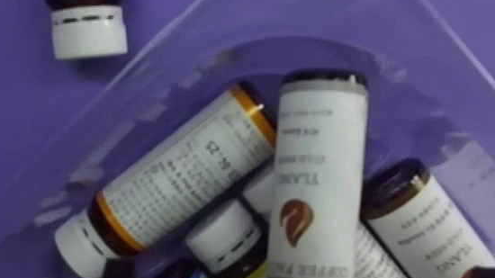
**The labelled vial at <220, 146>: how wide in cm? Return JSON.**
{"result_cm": 2.3}

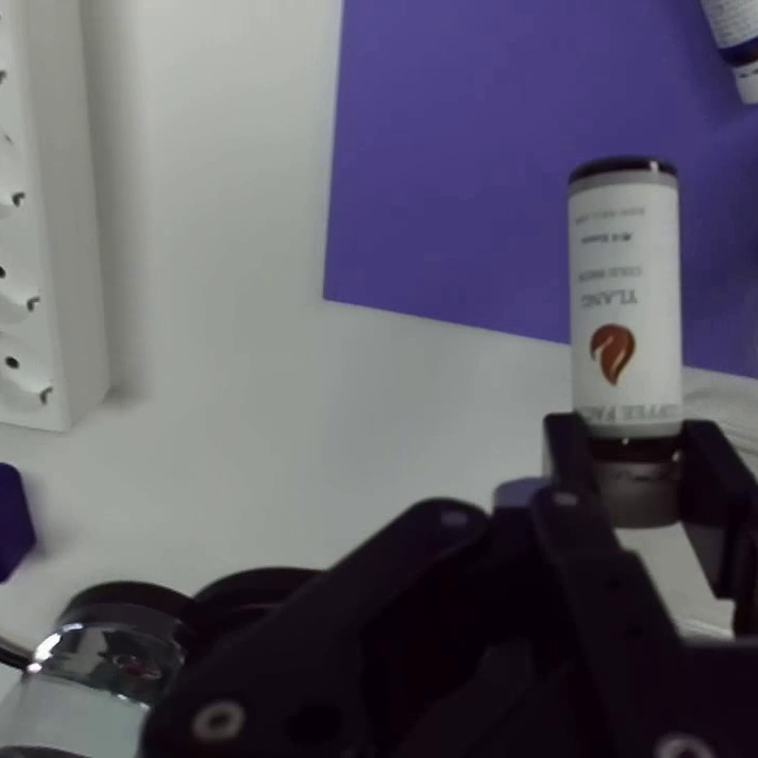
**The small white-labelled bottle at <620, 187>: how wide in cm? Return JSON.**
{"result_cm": 2.4}

